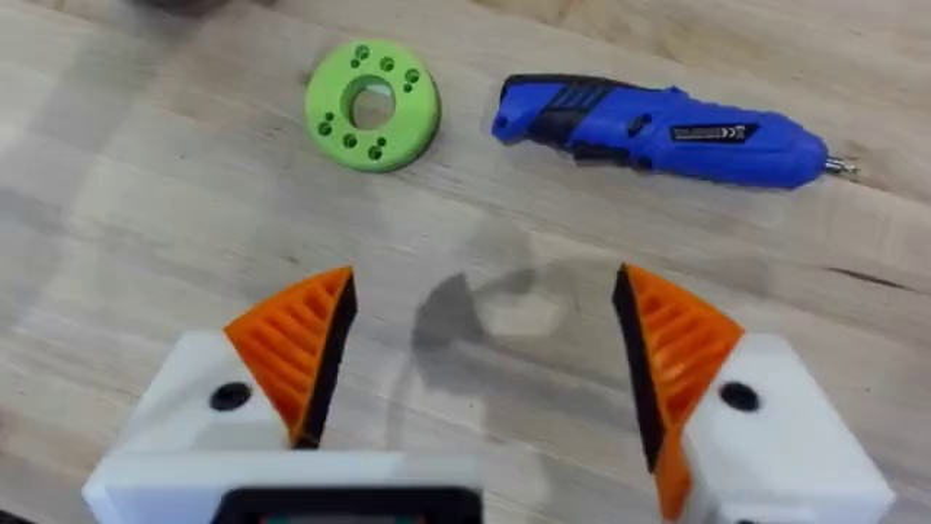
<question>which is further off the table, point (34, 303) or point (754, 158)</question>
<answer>point (754, 158)</answer>
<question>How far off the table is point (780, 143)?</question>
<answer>41 mm</answer>
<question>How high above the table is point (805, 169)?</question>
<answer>36 mm</answer>
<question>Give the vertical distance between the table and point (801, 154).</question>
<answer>40 mm</answer>
